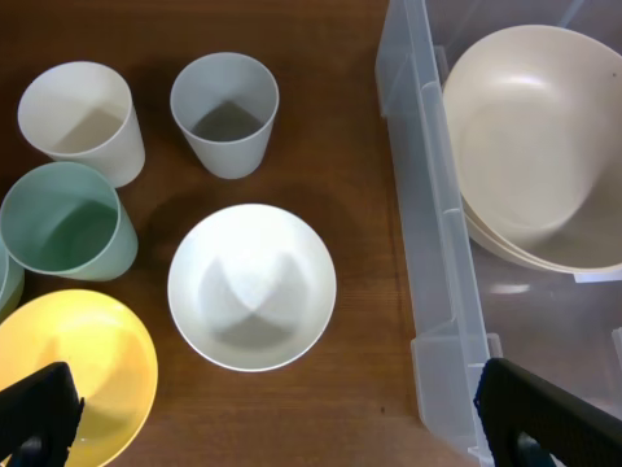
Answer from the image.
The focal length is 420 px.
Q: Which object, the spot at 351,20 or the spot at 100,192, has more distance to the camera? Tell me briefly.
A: The spot at 351,20 is the farther one.
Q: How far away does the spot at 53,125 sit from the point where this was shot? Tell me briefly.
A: The spot at 53,125 sits about 31.1 centimeters away.
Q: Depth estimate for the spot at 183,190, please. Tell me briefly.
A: I'd say 36.1 centimeters.
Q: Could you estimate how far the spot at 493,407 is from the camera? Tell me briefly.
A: Roughly 9.3 centimeters.
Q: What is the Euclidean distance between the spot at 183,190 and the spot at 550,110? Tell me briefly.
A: Roughly 34.5 centimeters in a straight line.
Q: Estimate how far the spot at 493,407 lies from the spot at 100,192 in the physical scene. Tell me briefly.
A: It's about 28.8 centimeters.
